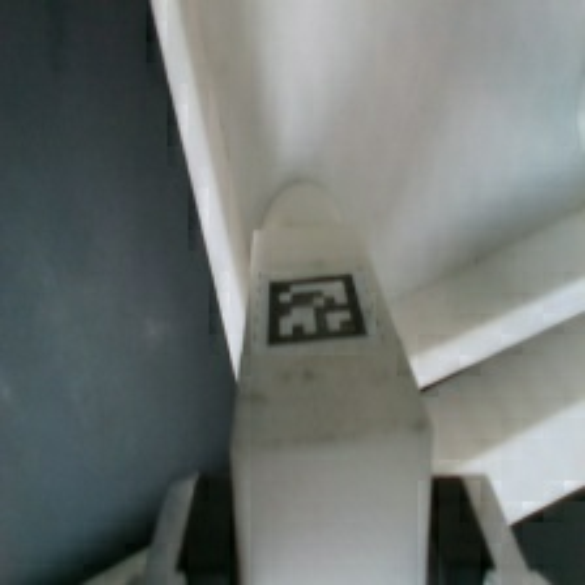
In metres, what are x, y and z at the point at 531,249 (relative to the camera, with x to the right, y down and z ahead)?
(0.086, -0.008, 0.152)

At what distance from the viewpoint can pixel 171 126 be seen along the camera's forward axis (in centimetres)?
14.2

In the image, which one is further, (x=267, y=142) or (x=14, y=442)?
(x=14, y=442)

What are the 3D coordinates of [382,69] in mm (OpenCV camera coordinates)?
(29, -42, 140)

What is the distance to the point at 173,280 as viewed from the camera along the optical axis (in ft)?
0.50

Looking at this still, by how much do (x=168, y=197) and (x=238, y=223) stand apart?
26mm

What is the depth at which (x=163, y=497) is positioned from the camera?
172 millimetres

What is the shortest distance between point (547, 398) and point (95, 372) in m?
0.17

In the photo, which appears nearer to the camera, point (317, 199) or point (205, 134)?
point (205, 134)

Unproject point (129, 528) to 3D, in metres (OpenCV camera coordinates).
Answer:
(-0.071, 0.057, 0.175)

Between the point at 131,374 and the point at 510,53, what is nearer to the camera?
the point at 510,53

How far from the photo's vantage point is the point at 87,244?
149 mm

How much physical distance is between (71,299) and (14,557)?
3.00 inches

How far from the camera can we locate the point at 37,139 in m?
0.14

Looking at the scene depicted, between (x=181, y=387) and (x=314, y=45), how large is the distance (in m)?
0.09

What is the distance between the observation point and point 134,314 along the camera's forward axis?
155mm

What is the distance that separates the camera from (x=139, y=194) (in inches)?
5.76

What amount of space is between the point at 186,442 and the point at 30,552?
7.5cm

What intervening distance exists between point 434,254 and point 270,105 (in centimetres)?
6.8

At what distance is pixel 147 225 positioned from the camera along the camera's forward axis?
0.487ft

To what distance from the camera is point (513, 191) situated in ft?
0.49
